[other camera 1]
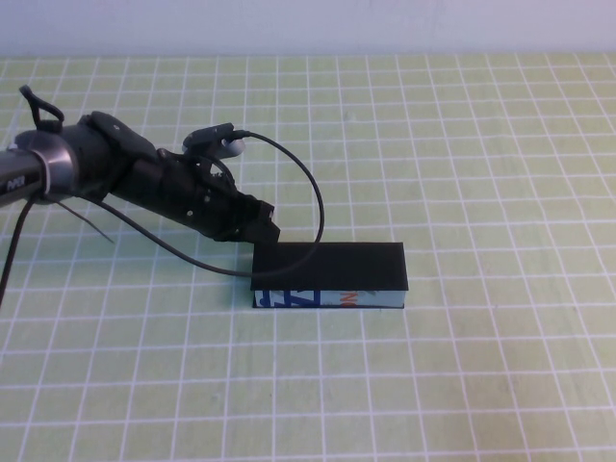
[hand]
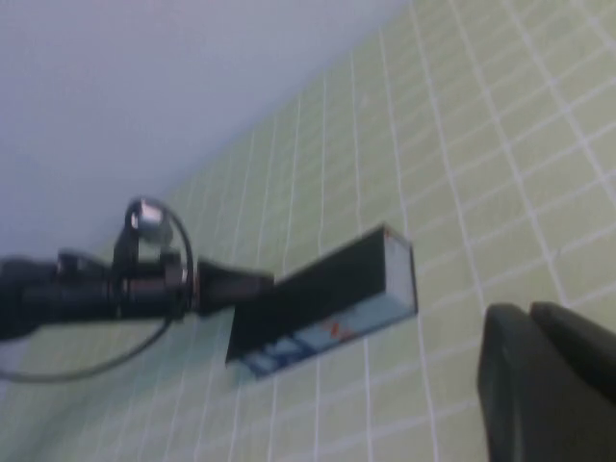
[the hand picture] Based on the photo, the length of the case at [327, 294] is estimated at eighteen centimetres.
